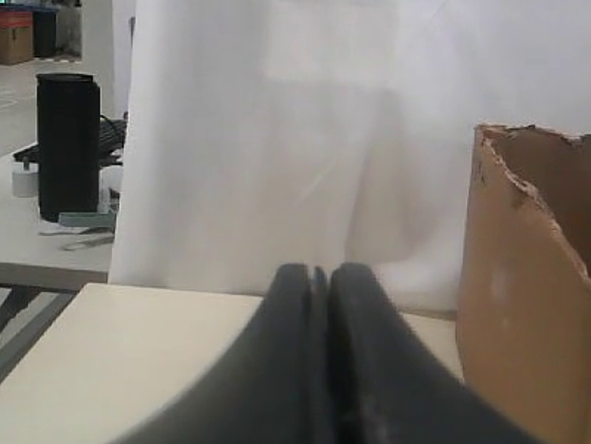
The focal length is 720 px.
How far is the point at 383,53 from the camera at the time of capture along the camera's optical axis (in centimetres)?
64.9

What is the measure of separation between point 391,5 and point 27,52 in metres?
4.895

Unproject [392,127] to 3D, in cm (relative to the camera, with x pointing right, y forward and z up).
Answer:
(9.1, 67.2, 8.8)

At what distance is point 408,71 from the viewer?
65.4cm

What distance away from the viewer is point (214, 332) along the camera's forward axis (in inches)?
26.47

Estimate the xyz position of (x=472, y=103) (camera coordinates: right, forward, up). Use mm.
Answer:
(163, 656, 109)

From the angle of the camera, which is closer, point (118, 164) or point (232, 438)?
point (232, 438)

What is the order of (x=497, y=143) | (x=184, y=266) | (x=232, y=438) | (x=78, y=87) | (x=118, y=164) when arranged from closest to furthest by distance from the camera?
(x=232, y=438) < (x=497, y=143) < (x=184, y=266) < (x=78, y=87) < (x=118, y=164)

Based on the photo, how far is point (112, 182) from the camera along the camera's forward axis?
3.585ft

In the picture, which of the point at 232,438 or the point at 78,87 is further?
the point at 78,87

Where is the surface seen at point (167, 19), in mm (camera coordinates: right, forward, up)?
(-117, 658, 185)

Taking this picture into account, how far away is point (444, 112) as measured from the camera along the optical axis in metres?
0.662

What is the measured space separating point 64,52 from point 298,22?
4.809 metres

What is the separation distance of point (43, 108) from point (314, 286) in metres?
0.903

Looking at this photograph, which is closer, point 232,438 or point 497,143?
point 232,438

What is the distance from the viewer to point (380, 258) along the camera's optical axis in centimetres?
72.3

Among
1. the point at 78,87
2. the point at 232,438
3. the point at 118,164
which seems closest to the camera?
the point at 232,438

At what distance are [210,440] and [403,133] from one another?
0.623m

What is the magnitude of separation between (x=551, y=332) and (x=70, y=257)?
2.149 ft

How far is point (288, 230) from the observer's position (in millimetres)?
719

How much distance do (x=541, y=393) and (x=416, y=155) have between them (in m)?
0.330

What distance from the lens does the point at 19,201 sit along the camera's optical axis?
3.511 feet

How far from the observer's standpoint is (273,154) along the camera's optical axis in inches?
27.37
